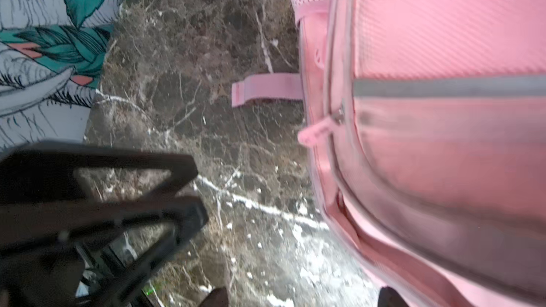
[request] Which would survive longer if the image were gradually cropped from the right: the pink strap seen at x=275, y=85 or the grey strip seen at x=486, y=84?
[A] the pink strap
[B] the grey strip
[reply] [A]
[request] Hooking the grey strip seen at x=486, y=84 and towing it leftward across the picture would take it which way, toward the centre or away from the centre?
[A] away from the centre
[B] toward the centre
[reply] [B]
